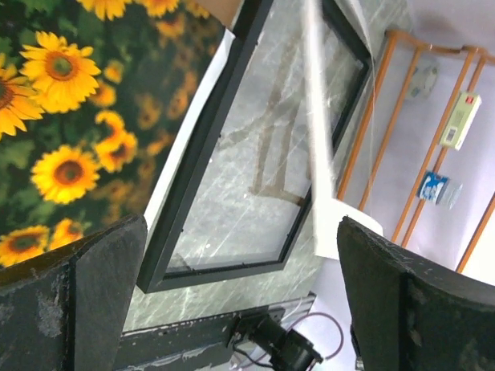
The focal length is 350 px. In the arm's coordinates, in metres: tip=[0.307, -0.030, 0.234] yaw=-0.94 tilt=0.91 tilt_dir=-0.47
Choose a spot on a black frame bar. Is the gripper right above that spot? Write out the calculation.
Black frame bar: at (156, 280)
Where the gripper would land: (39, 108)
Offset right in the picture ≈ 0.065 m
Offset up in the picture ≈ -0.230 m
Picture right, in the arm's axes = (cos(yaw), sin(yaw)) = (cos(-0.94), sin(-0.94)) = (0.590, -0.808)
Picture up, in the arm's axes = (-sin(yaw), cos(yaw)) = (0.808, 0.590)
Move = offset right × picture right + offset up × picture up = 0.065 × (0.590, -0.808) + (-0.230) × (0.808, 0.590) = (-0.147, -0.188) m
New position = tip + move = (0.307, -0.030) + (-0.147, -0.188) = (0.160, -0.218) m
Distance to move = √((-0.147)² + (-0.188)²) = 0.239 m
Lined up (within 0.02 m)? 0.239 ≥ 0.02, so no
